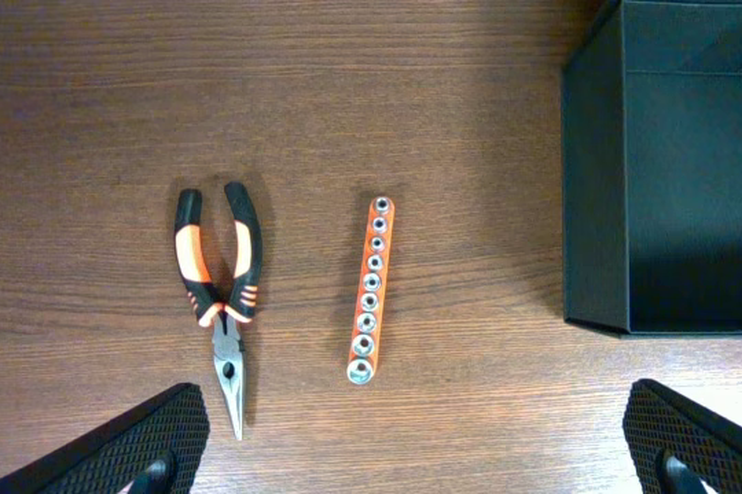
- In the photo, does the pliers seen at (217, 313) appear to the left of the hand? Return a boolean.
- true
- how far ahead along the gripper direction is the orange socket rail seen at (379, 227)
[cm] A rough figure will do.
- about 20 centimetres
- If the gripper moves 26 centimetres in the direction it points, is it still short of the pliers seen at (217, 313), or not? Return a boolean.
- false
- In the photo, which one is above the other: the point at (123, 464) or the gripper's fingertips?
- the gripper's fingertips
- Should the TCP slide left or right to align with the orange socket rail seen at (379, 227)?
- left
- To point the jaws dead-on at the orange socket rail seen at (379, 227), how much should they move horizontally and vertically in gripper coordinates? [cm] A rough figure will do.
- left by 3 centimetres, down by 4 centimetres
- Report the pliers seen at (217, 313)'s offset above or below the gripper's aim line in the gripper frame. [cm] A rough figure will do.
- down by 9 centimetres
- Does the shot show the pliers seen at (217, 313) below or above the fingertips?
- above
